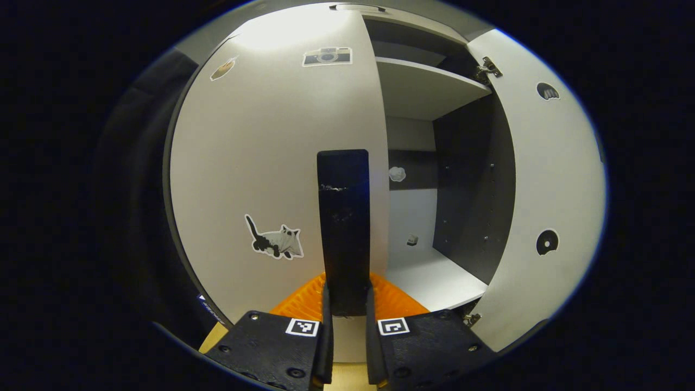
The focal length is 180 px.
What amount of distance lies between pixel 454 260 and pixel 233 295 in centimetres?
46.5

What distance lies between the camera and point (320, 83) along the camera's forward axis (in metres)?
0.119

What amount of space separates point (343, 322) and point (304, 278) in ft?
0.275

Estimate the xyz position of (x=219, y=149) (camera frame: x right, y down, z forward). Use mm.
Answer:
(-114, -49, 119)

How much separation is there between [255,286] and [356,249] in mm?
126

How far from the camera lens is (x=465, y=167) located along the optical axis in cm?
31.3

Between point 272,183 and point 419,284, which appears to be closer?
point 272,183

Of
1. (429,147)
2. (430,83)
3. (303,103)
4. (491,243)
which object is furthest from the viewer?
(429,147)

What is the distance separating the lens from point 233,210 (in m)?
0.128

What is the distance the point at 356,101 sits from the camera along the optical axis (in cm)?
12.4

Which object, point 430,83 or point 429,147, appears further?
point 429,147

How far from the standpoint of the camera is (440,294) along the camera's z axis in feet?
0.829

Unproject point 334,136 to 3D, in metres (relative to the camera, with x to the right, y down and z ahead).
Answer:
(-0.010, -0.054, 0.127)

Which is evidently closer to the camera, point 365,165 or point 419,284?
point 365,165

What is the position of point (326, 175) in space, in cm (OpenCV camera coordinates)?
(-1.2, -1.4, 9.5)

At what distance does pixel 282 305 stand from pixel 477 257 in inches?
14.67

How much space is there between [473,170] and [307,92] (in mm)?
341

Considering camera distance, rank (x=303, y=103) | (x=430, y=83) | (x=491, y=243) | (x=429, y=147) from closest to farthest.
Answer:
(x=303, y=103) < (x=430, y=83) < (x=491, y=243) < (x=429, y=147)

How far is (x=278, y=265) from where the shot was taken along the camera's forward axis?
138 mm

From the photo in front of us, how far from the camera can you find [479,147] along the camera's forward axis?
254mm

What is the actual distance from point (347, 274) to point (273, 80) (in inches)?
7.67

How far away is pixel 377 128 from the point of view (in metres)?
0.128

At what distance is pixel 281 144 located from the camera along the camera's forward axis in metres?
0.124
